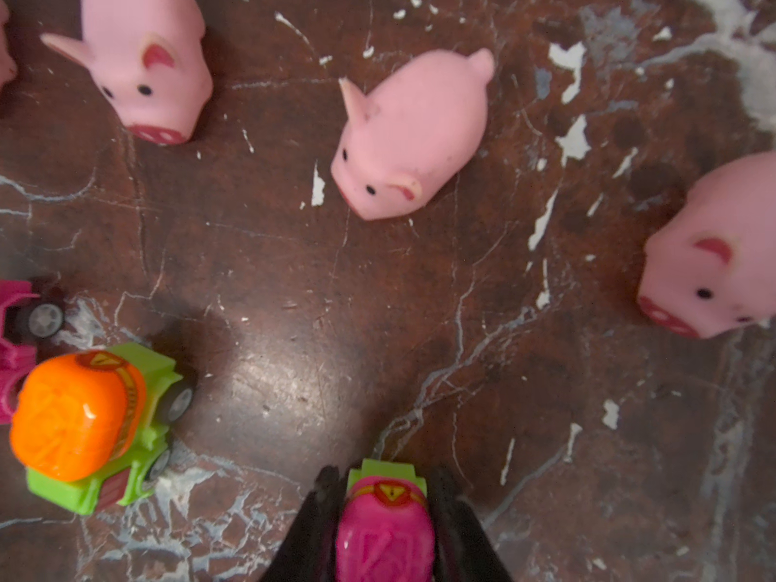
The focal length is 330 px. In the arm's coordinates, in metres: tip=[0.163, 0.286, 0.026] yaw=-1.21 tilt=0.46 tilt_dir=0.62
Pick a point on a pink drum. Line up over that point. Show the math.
Pink drum: at (383, 529)
Spot straight below the gripper: (376, 480)
Offset right in the image ~ 0.004 m
Offset up in the image ~ 0.000 m
Image right, in the arm's axes = (cos(yaw), sin(yaw)) = (cos(-1.21), sin(-1.21)) = (0.353, -0.936)
Image up, in the arm's axes = (-sin(yaw), cos(yaw)) = (0.936, 0.353)
Move = offset right * image right + offset up * image up = 0.004 * (0.353, -0.936) + 0.000 * (0.936, 0.353) = (0.001, -0.004) m
Target = tip + move = (0.163, 0.286) + (0.001, -0.004) = (0.164, 0.282) m
Distance to move = sqrt(0.001**2 + (-0.004)**2) = 0.004 m
Already lined up (within 0.02 m)? 0.004 < 0.02, so yes
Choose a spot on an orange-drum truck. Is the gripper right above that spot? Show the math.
Orange-drum truck: at (88, 428)
Spot straight below the gripper: (376, 480)
Offset right in the image ~ -0.072 m
Offset up in the image ~ 0.019 m
Image right, in the arm's axes = (cos(yaw), sin(yaw)) = (cos(-1.21), sin(-1.21)) = (0.353, -0.936)
Image up, in the arm's axes = (-sin(yaw), cos(yaw)) = (0.936, 0.353)
Move = offset right * image right + offset up * image up = -0.072 * (0.353, -0.936) + 0.019 * (0.936, 0.353) = (-0.008, 0.074) m
Target = tip + move = (0.163, 0.286) + (-0.008, 0.074) = (0.155, 0.360) m
Distance to move = sqrt((-0.008)**2 + 0.074**2) = 0.074 m
Lined up (within 0.02 m)? 0.074 >= 0.02, so no
